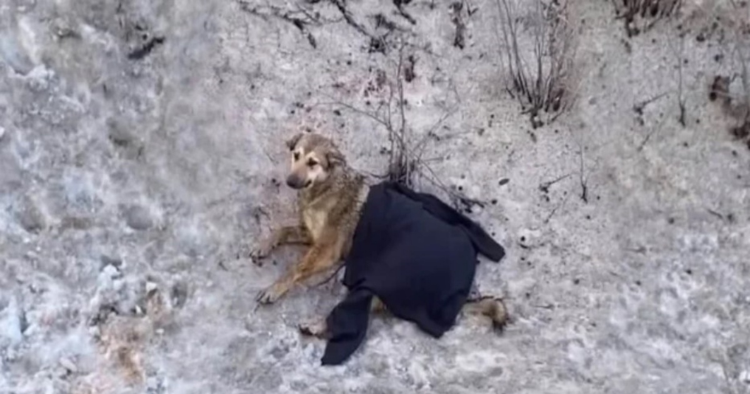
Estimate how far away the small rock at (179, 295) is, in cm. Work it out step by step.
Opposite edges: (179, 280), (177, 307)
True span ≈ 10.4 cm
Span in pixels = √((179 − 177)² + (307 − 280)²) = 27 px
Focal length ≈ 1290 px
Distance = focal length × true span / span in pixels = 1290 × 10.4 / 27 = 496.9 cm
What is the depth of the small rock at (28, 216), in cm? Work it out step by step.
Opposite edges: (20, 198), (42, 229)
True span ≈ 14.8 cm
Span in pixels = √((42 − 20)² + (229 − 198)²) = 38 px
Distance = focal length × true span / span in pixels = 1290 × 14.8 / 38 = 502.4 cm
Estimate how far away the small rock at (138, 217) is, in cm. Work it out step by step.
Opposite edges: (124, 216), (151, 216)
True span ≈ 10.8 cm
Span in pixels = 151 − 124 = 27 px
Distance = focal length × true span / span in pixels = 1290 × 10.8 / 27 = 516.0 cm
